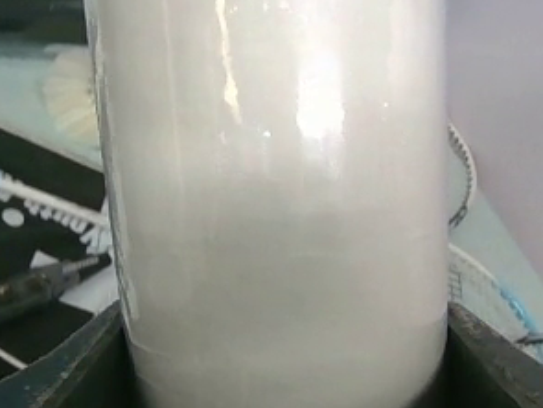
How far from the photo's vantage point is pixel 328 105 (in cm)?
9.7

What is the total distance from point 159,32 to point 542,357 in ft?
1.848

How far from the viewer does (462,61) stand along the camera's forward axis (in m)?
0.738

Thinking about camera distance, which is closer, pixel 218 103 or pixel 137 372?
pixel 218 103

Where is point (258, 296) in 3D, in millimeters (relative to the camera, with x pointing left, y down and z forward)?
(2, 13, 101)

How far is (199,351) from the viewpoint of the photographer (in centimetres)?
10.5

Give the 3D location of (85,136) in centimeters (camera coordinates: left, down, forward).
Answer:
(12.9, -4.6, 50.6)

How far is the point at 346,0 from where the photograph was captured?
3.75 inches

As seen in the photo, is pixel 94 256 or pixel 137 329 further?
pixel 94 256

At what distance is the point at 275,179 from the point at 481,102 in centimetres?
67.4

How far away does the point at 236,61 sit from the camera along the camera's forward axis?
95 mm

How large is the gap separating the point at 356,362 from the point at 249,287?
0.020m

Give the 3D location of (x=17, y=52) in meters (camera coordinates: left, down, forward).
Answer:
(0.179, -0.106, 0.517)

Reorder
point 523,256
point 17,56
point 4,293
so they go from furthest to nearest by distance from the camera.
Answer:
point 523,256
point 17,56
point 4,293

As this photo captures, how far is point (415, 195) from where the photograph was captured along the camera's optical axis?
0.348 ft

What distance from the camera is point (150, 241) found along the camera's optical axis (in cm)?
10.6

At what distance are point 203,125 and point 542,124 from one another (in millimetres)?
648

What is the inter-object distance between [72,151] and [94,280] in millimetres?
105

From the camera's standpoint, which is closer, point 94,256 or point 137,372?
point 137,372

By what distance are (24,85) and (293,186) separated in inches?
17.96

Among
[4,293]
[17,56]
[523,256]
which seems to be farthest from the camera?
[523,256]

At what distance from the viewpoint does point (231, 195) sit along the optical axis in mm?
99

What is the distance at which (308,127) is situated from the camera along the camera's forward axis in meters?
0.097
